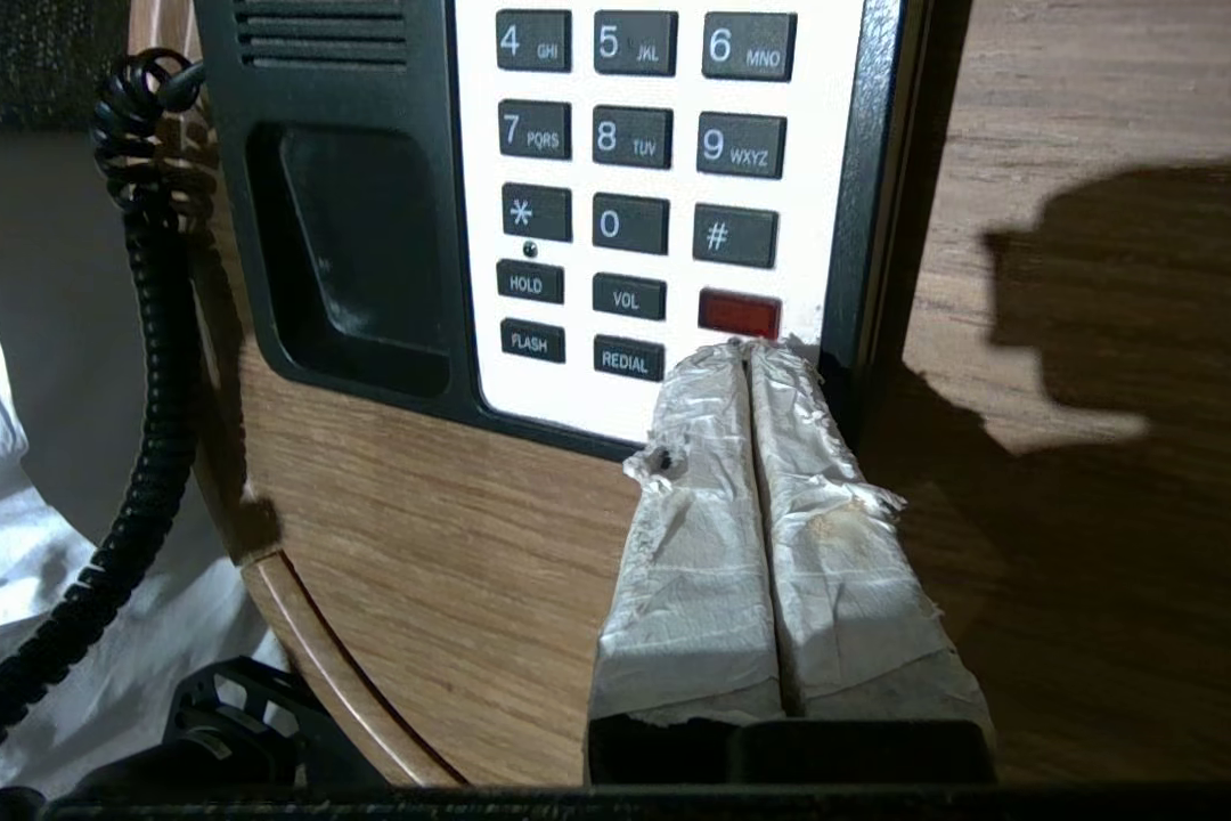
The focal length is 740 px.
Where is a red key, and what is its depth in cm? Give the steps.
Location: (740, 310)
Opposite edges: (699, 308), (780, 319)
Span in the image = √((780 - 699)² + (319 - 308)²) = 82 px
Real span ≈ 1.5 cm
Distance from the camera = focal length × real span / span in the image = 740 × 1.5 / 82 = 13.5 cm
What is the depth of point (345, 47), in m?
0.147
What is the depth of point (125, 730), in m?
0.555
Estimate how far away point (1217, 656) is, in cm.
15.2
